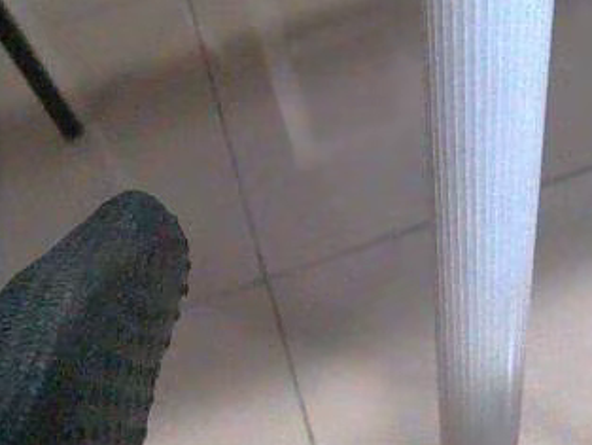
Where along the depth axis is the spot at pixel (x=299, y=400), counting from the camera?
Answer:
approximately 75.9 cm
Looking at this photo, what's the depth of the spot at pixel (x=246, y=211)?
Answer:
approximately 88.0 cm
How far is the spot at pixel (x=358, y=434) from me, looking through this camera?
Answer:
approximately 73.0 cm
